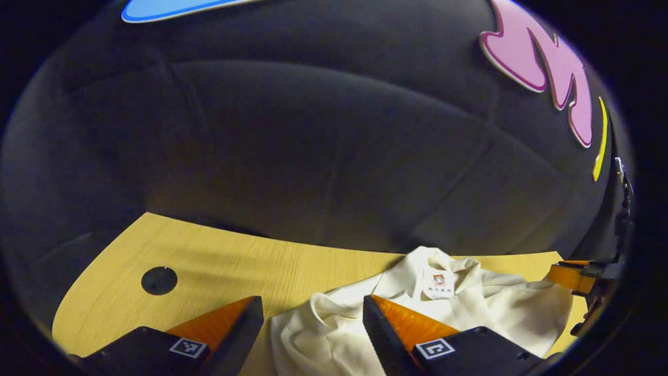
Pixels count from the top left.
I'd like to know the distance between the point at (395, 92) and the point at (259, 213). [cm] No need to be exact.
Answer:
Roughly 25 cm.
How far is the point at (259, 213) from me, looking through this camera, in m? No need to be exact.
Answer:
Roughly 0.30 m.
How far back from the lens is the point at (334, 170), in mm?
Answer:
Roughly 249 mm.
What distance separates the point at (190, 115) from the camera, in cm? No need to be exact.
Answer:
Roughly 20 cm.
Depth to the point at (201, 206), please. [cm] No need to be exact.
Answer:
Roughly 29 cm.
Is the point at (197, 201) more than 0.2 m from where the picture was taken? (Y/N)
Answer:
Y.
